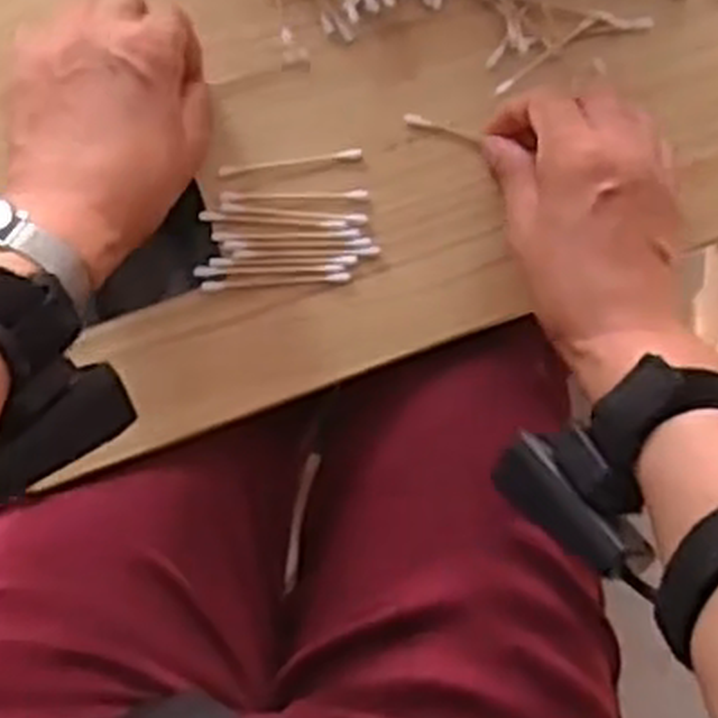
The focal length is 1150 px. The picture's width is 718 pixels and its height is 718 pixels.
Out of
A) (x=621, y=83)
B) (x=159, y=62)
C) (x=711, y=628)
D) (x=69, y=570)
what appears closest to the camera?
(x=711, y=628)

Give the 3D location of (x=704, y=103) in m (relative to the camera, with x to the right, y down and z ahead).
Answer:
(0.181, -0.134, 0.599)

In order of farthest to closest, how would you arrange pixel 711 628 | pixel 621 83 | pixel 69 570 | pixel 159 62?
1. pixel 621 83
2. pixel 69 570
3. pixel 159 62
4. pixel 711 628

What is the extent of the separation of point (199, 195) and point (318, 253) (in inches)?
2.55

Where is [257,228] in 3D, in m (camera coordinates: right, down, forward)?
(-0.050, -0.064, 0.558)

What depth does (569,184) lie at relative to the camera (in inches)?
19.62

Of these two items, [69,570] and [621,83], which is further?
[621,83]

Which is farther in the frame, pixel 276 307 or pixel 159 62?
pixel 276 307

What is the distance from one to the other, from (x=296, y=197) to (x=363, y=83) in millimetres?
69

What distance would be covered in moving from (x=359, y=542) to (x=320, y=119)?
0.211 m

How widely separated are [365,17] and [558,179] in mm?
143

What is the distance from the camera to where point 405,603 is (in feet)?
1.794

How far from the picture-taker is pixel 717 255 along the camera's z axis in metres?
1.184

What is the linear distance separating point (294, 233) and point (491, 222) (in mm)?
99

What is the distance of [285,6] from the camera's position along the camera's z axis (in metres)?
0.568

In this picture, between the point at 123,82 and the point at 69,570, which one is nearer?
the point at 123,82

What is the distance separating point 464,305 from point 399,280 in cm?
3.4

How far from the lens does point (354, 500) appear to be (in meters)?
0.584

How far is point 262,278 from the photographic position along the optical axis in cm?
55.8

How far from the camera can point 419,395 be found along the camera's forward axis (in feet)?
1.876

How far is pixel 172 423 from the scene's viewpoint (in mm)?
548

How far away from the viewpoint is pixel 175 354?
549 millimetres

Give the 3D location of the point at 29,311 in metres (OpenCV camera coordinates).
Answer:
(-0.119, -0.017, 0.408)
